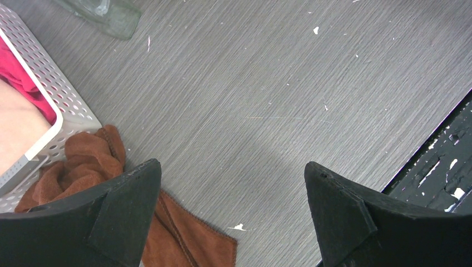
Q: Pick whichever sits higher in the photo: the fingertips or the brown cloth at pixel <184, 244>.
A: the fingertips
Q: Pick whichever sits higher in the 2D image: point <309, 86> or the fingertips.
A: point <309, 86>
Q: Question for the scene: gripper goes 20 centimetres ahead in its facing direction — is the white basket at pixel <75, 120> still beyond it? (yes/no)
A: no
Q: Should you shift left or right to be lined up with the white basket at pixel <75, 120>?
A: left
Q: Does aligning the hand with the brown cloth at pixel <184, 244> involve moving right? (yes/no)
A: no
